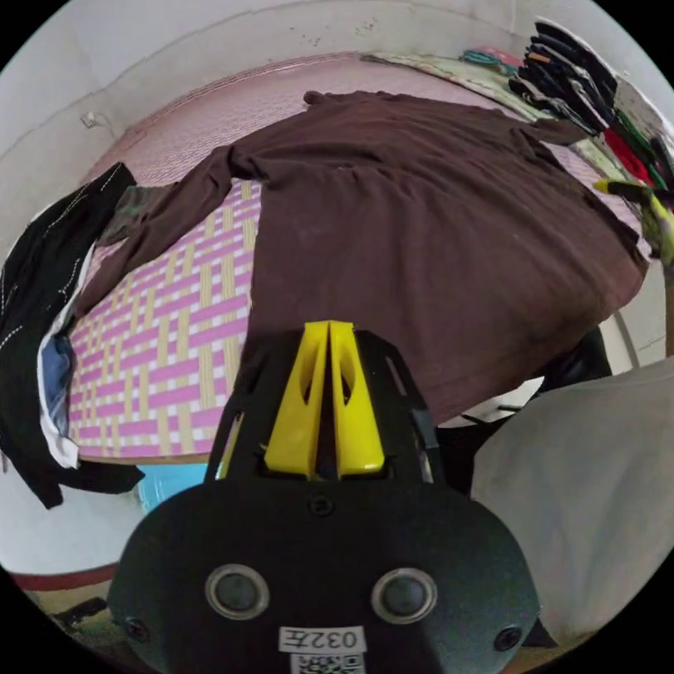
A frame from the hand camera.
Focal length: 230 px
Of the two, the pink-and-yellow woven mat at column 157, row 348 and the surface at column 380, row 159, which is closest to the camera?
[A] the pink-and-yellow woven mat at column 157, row 348
[B] the surface at column 380, row 159
A

Of the two, the surface at column 361, row 464 and the brown shirt at column 423, row 232, which is closest to the camera?
[A] the brown shirt at column 423, row 232
[B] the surface at column 361, row 464
B

distance camera the surface at column 444, row 311
[A] 3 cm
[B] 10 cm
[C] 5 cm
[D] 18 cm
D

Distance of the surface at column 138, row 412 from the lens?
[A] 8 cm
[B] 18 cm
[C] 4 cm
B

How far is the surface at column 190, row 308 from where the picture was taken?
[A] 10 cm
[B] 44 cm
[C] 91 cm
[D] 21 cm
D

Estimate how far from the lens the surface at column 139, row 381 is.
[A] 34 cm
[B] 19 cm
B

